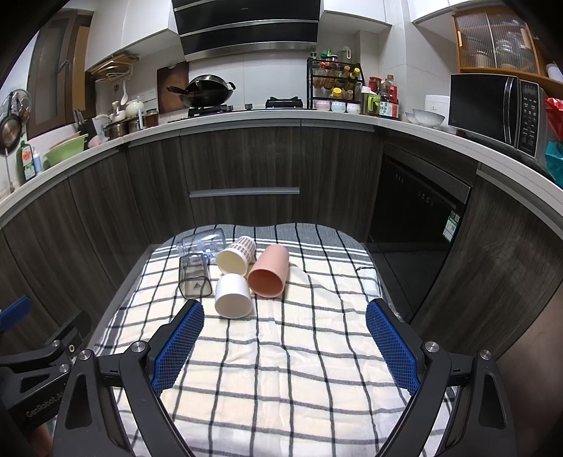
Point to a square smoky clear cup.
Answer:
(194, 276)

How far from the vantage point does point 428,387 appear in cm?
4.7

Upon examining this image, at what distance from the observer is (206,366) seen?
0.300m

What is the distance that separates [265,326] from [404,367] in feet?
1.106

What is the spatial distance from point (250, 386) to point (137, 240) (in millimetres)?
1238

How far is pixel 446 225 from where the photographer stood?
512 millimetres

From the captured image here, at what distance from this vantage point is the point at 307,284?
0.466m

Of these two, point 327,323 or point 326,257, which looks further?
point 326,257

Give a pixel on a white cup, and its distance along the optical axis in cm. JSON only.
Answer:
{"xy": [233, 295], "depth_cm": 35.8}

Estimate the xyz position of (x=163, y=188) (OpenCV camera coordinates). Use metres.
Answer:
(-0.687, -0.306, 1.063)

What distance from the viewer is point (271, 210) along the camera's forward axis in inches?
45.59

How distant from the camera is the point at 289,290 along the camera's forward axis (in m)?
0.451

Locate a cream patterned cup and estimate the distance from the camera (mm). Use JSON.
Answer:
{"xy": [235, 255], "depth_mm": 453}

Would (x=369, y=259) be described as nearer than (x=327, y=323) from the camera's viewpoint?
No

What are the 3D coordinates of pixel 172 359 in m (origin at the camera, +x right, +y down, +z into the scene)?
(-0.047, 0.049, 0.072)

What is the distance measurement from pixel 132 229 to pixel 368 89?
1.665 metres

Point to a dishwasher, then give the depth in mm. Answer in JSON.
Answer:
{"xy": [415, 207], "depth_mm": 689}

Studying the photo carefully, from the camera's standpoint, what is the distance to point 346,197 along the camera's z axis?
110.8 cm

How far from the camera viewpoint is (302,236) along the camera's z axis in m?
0.620

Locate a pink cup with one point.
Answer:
(268, 271)

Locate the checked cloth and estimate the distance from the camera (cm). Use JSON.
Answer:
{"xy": [282, 369], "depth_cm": 30.2}

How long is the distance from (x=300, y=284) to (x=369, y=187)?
32.49 inches

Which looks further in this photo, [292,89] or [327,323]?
[292,89]
